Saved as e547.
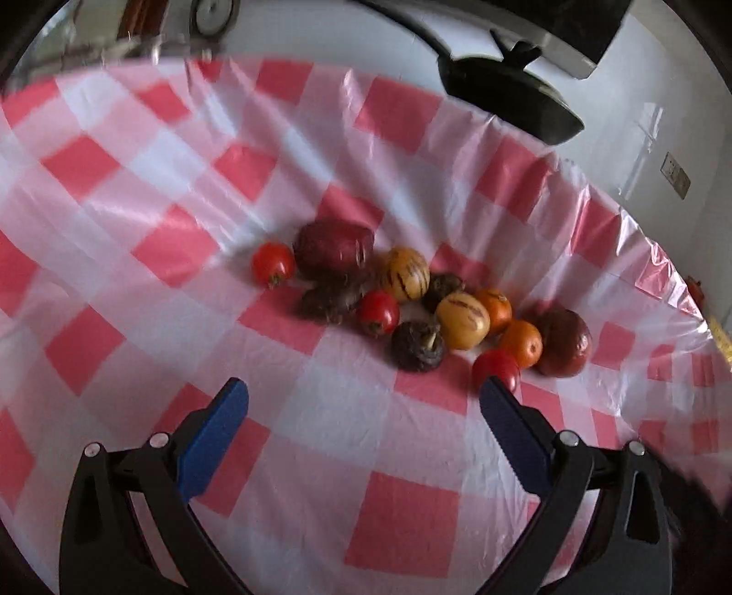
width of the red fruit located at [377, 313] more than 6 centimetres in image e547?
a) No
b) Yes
a
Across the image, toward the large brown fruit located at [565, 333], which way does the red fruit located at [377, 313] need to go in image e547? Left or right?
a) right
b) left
a
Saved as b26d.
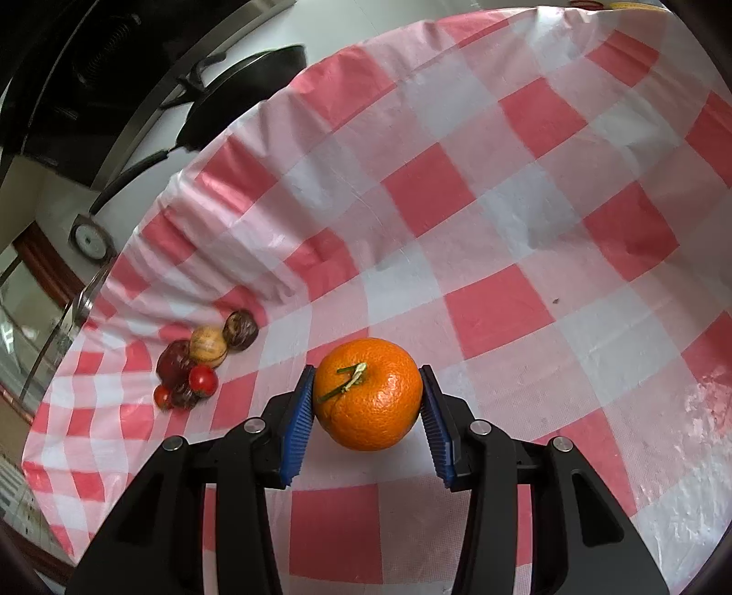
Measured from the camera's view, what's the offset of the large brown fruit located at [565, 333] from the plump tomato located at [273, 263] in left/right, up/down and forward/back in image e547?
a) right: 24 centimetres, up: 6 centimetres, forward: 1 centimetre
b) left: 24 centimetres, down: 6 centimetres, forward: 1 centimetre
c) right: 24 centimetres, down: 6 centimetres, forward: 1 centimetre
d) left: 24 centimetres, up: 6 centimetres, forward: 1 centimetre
c
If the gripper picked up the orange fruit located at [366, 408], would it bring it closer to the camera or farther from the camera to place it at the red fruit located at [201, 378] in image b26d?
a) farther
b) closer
a
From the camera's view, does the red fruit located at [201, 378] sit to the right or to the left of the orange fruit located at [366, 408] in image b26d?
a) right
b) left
b
